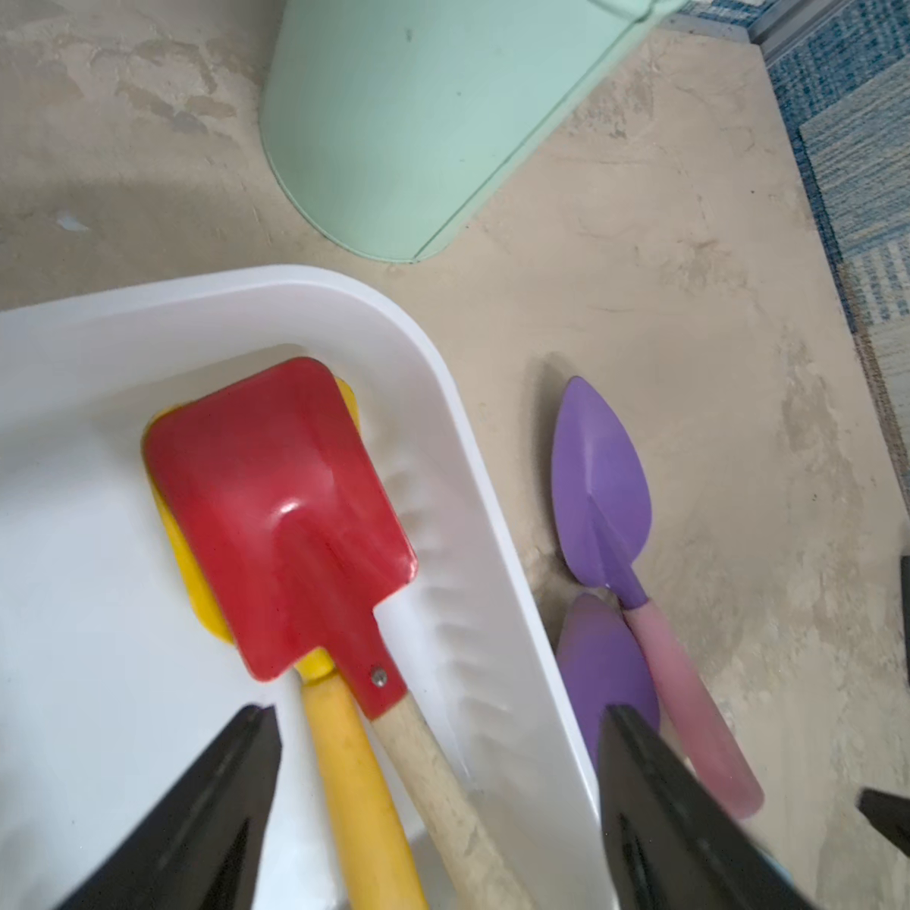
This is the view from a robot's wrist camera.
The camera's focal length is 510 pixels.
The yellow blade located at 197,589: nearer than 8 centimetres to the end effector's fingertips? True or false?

False.

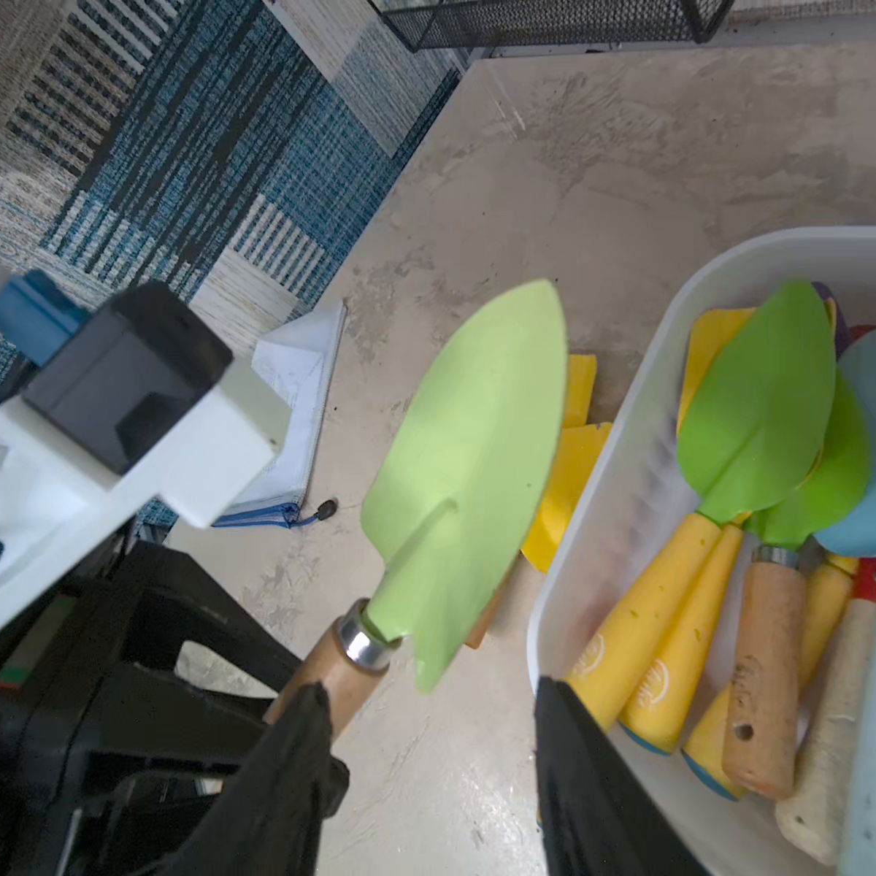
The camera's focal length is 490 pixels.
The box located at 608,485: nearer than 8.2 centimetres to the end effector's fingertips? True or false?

False.

